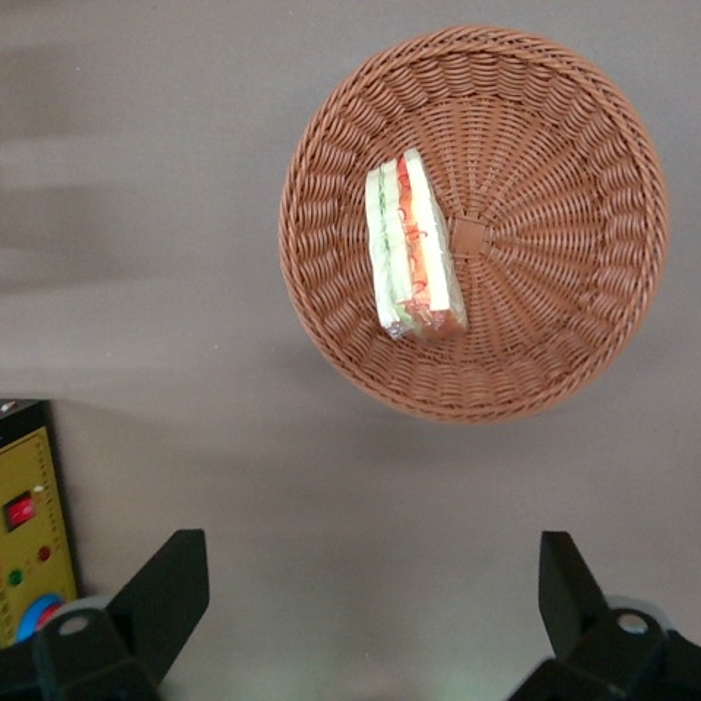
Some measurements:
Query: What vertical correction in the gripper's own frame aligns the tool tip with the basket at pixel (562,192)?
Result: Shift 13.5 cm up.
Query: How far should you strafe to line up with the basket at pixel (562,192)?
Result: Estimate: 12.8 cm to the right.
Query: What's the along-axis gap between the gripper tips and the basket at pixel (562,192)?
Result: Close to 31.2 cm.
